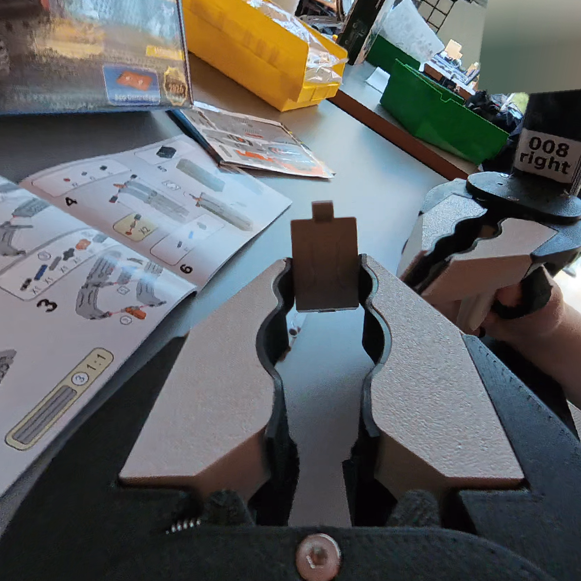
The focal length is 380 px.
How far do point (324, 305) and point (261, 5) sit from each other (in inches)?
27.83

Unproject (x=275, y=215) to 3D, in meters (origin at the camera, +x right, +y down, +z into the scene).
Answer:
(-0.009, -0.069, 0.354)

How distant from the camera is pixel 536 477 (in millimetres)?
59

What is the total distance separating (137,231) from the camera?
255mm

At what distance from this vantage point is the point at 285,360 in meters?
0.234

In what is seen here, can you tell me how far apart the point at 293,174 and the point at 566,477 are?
415 millimetres

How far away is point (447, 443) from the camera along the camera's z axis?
65 mm

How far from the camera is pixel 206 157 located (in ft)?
1.240

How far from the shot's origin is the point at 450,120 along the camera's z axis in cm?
84.2

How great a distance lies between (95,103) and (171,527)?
0.315 metres

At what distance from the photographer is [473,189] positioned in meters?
0.229

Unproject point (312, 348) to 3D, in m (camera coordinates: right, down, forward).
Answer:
(0.017, 0.039, 0.251)

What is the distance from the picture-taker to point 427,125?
2.764ft

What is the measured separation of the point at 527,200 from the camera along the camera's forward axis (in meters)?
0.214

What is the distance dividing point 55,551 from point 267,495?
12.7cm

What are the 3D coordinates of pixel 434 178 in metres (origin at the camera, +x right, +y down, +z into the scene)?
(0.300, -0.228, 0.743)
